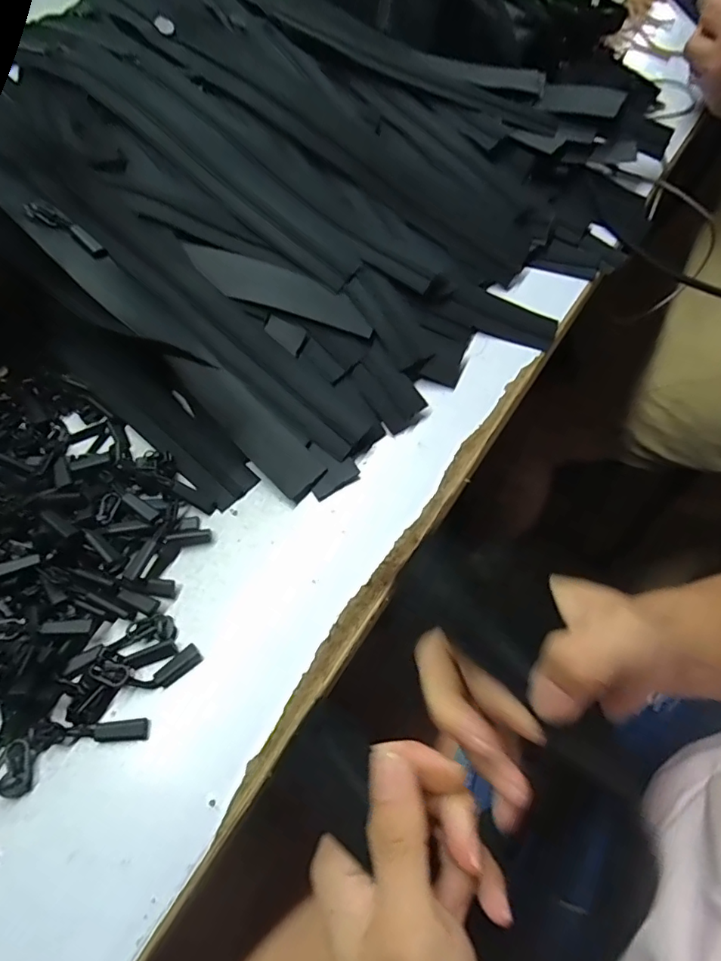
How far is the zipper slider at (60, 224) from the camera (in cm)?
32.8
